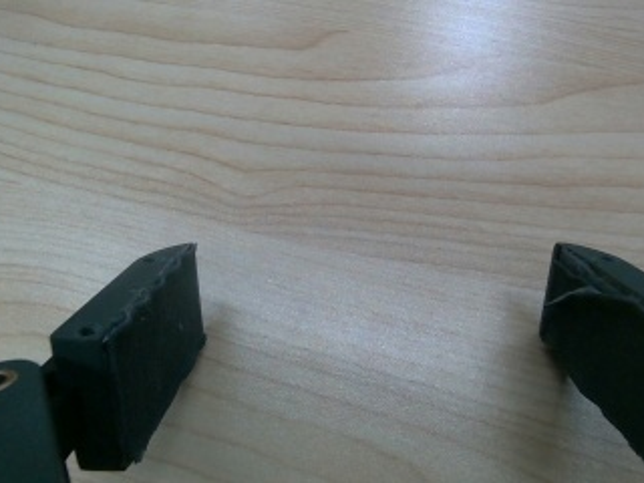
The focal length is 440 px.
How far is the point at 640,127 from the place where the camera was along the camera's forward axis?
133mm

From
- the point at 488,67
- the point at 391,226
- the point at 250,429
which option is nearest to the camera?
the point at 250,429

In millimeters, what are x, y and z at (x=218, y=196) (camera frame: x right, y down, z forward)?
(-30, -13, 126)

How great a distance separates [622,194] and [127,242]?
0.14 metres

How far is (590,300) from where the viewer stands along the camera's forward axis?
76 mm

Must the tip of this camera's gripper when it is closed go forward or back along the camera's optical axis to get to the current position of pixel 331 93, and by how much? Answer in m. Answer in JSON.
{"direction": "forward", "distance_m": 0.031}

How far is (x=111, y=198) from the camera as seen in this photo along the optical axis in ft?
0.42

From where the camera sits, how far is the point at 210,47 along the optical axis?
15.5cm

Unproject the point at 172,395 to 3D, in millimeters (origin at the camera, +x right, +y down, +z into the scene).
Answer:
(-28, 28, 81)

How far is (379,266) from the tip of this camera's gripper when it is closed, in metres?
0.004

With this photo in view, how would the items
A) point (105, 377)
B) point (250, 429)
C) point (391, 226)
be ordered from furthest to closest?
point (391, 226) → point (250, 429) → point (105, 377)

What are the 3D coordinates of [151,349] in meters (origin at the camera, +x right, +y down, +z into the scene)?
(-0.028, 0.018, 0.073)

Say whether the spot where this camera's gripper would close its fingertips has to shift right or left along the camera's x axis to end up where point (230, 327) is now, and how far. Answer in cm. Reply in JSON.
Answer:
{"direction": "left", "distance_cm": 3.5}

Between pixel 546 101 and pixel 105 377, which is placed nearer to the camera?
pixel 105 377

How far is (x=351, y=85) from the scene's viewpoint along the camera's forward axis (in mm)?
144

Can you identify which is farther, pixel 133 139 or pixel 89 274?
pixel 133 139

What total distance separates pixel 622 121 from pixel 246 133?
0.12m

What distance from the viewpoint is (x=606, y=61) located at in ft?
0.48

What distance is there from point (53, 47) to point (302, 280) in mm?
129

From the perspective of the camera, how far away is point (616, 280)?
72 millimetres

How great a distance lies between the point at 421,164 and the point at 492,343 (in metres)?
0.06

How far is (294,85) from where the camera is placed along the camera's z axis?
0.14m

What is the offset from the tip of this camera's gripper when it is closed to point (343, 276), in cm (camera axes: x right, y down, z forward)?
(-0.7, 0.1, 0.2)

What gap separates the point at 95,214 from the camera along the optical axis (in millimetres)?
125

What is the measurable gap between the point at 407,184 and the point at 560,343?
5.9 centimetres

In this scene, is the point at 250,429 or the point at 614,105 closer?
the point at 250,429

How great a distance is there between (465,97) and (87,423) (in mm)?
133
